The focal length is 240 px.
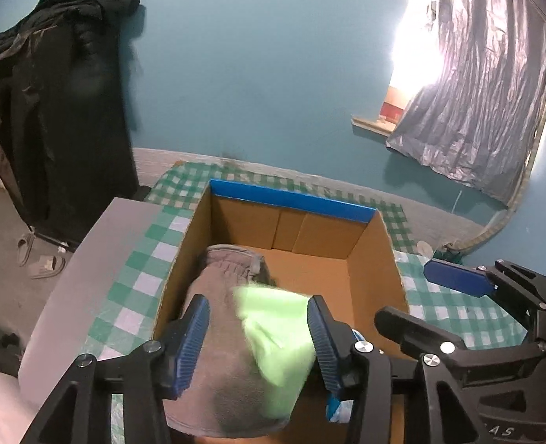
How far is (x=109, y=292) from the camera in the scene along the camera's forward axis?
0.867ft

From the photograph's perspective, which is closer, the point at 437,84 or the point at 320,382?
the point at 320,382

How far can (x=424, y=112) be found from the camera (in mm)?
753

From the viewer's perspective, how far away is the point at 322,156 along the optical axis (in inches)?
39.99

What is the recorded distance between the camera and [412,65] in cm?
66.8

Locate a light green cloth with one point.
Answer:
[278,342]

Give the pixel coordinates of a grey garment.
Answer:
(219,366)

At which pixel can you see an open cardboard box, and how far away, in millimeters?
[289, 200], 303 millimeters

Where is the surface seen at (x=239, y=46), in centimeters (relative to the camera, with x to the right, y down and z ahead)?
(-11.1, -65.5, 71.6)

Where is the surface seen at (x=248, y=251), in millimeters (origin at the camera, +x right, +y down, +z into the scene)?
(-27, 33, 266)

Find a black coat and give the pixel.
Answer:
[54, 122]

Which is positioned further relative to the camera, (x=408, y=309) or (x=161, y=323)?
(x=408, y=309)

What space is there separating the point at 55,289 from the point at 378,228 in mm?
467

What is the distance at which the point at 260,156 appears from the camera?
41.36 inches

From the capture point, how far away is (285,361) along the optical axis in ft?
0.56

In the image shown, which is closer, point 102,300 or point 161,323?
point 161,323

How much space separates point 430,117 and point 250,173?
833 millimetres

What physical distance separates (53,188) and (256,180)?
868 mm

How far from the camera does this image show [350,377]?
65 millimetres

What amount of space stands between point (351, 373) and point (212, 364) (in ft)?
0.47

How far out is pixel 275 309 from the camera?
0.701ft
